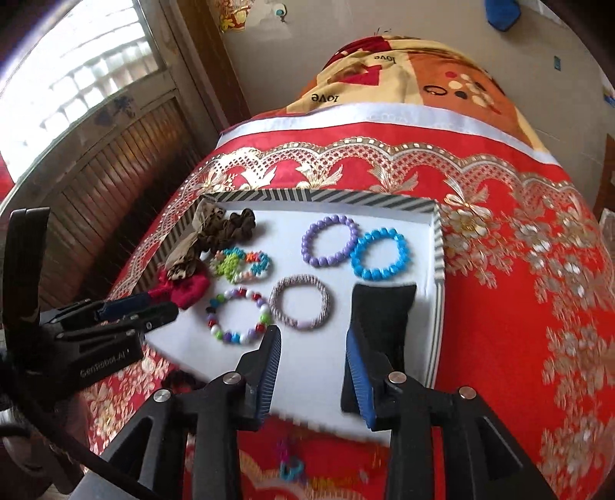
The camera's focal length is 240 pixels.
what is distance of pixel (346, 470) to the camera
The distance from the camera to pixel (346, 470) is 132 mm.
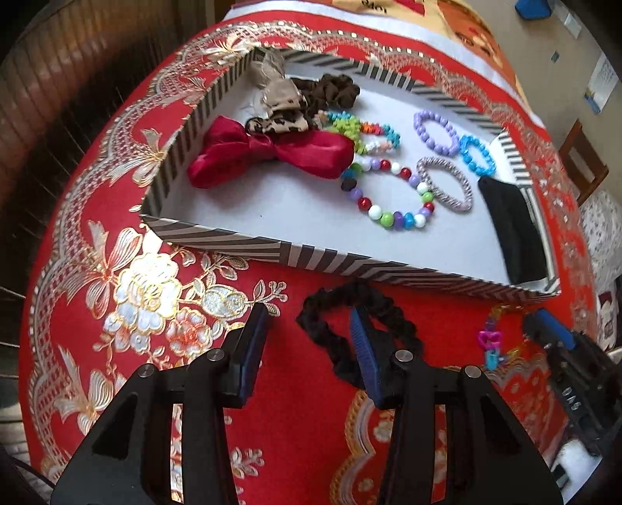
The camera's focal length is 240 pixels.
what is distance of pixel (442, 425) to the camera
The distance from the camera to pixel (442, 425) is 116 mm.
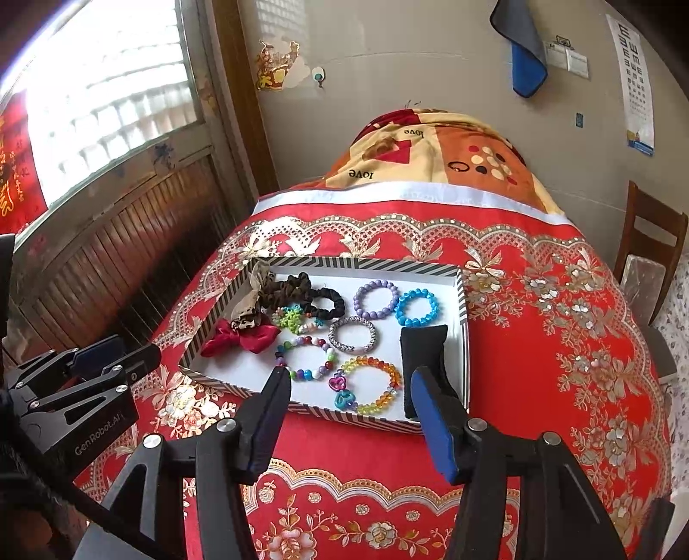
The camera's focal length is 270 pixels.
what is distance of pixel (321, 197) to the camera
The distance from the camera to pixel (321, 197) is 525 mm.
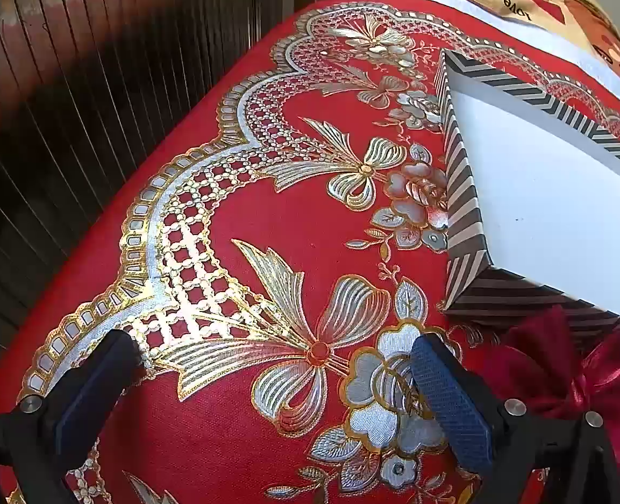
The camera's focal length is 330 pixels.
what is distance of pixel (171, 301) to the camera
The distance from the camera to pixel (171, 301) is 122 mm.
